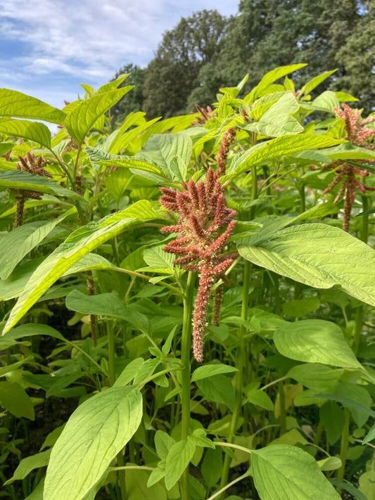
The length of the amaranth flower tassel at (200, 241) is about 10.1 inches.
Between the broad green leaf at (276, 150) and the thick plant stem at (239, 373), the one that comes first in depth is the broad green leaf.
